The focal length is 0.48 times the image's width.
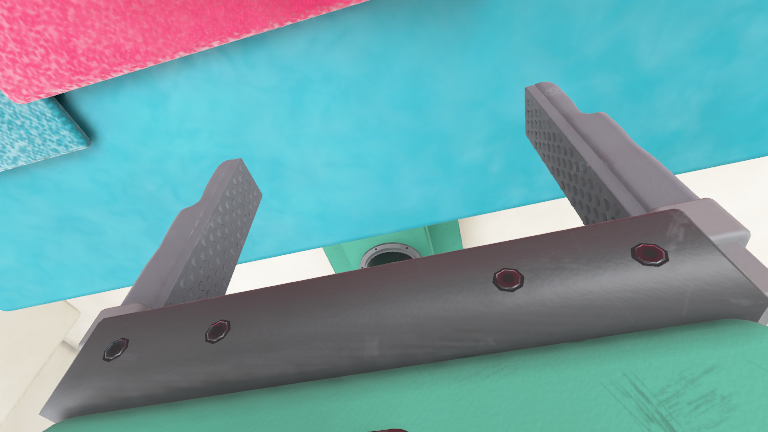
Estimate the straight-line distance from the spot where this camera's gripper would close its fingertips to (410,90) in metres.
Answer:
0.206

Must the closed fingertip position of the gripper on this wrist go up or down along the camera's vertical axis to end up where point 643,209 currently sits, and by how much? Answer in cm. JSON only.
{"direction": "down", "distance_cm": 2.7}

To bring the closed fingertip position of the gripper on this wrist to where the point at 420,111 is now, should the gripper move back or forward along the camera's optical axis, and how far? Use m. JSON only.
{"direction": "forward", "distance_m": 0.199}

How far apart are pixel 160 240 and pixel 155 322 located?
43.5cm

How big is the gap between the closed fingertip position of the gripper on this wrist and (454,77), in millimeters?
212

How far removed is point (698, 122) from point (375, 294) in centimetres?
43.6

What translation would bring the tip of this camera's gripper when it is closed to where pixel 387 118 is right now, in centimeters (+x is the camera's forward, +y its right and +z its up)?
(20.3, 0.4, 6.3)

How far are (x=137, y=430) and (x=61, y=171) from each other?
1.467ft

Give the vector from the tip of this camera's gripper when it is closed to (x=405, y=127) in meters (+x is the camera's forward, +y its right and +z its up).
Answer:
(0.209, 0.021, 0.056)

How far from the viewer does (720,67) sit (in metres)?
0.328

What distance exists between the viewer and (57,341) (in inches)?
40.15

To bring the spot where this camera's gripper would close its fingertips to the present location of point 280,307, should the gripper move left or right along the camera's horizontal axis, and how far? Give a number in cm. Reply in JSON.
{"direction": "left", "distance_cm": 1.7}

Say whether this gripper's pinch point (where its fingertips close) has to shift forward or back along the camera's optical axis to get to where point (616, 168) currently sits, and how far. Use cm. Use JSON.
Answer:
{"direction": "back", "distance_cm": 6.0}

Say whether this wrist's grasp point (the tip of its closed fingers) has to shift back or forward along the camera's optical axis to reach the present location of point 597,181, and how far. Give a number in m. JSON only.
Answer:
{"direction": "back", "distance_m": 0.058}

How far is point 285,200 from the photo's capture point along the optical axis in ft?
1.353

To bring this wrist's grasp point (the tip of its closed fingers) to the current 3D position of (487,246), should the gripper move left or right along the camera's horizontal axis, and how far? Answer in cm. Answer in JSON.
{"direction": "right", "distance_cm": 1.9}

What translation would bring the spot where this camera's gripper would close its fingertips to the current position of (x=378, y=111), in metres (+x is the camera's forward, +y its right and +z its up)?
(0.199, -0.004, 0.069)

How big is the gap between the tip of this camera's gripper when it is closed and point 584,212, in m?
0.078

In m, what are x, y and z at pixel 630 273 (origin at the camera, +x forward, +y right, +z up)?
(0.055, 0.036, -0.008)

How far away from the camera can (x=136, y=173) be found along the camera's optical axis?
38.7 cm
